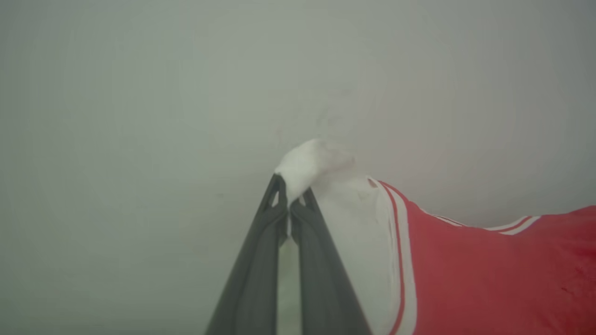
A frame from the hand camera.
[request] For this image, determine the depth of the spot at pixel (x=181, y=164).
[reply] I'd say 24.4 cm.
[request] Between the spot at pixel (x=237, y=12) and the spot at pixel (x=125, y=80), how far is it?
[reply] Looks like 12.4 cm.
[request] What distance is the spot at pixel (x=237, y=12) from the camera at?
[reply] Around 19.5 cm.
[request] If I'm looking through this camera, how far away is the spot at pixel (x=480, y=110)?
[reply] The spot at pixel (x=480, y=110) sits about 23.7 cm away.
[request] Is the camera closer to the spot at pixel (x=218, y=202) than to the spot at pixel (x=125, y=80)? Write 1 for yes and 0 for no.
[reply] 0
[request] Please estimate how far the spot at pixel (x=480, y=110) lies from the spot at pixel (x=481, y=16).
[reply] Close to 9.2 cm.
